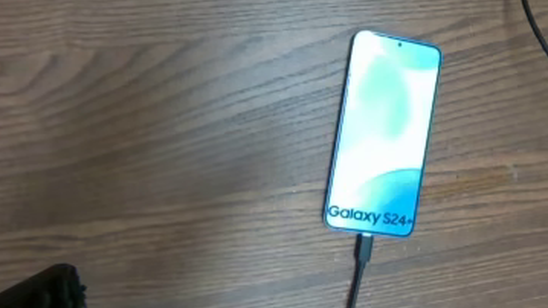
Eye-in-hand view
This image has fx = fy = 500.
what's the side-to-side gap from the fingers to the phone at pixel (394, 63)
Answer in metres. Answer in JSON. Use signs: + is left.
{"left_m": -0.057}
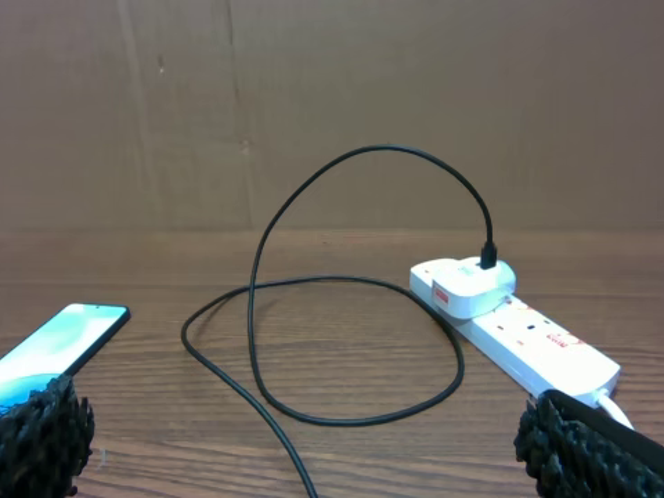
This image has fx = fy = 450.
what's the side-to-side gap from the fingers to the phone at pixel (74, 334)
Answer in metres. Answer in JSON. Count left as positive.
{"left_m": 0.234}
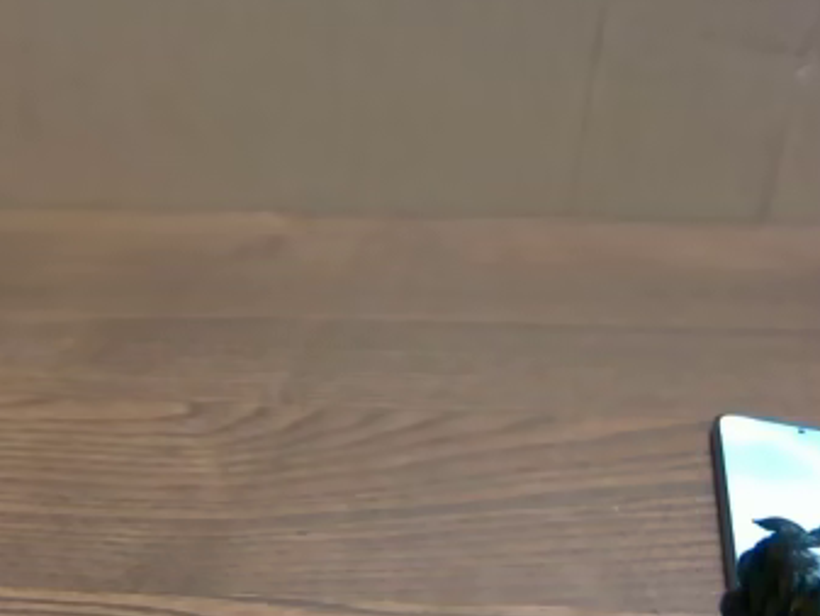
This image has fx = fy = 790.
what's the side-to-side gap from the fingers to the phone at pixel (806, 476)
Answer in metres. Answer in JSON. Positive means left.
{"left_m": -0.219}
